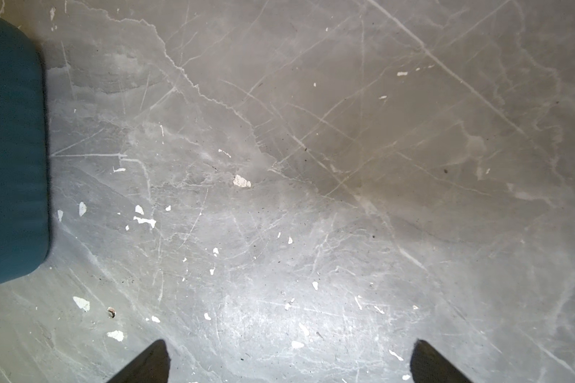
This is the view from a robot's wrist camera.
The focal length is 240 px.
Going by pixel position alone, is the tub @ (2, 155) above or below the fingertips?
above
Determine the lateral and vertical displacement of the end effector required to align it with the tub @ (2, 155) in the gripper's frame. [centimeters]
left 23, up 4
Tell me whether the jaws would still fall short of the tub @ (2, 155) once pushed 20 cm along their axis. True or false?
false
